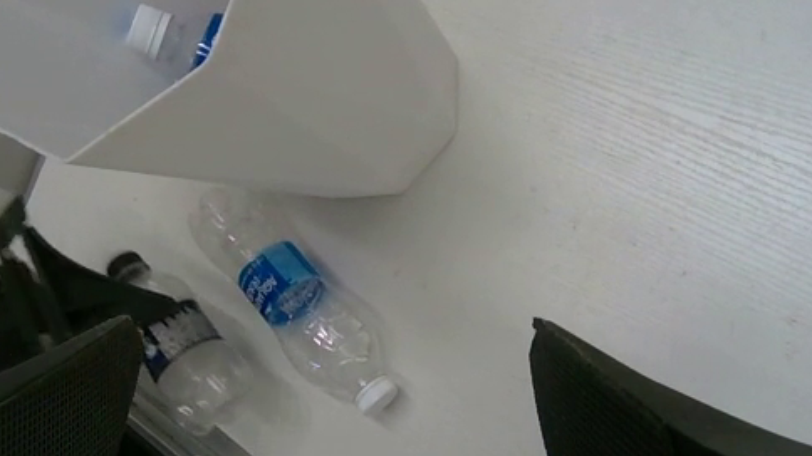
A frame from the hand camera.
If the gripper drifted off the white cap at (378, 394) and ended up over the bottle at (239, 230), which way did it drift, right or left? left
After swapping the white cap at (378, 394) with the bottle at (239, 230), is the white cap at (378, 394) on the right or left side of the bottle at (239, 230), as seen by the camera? left
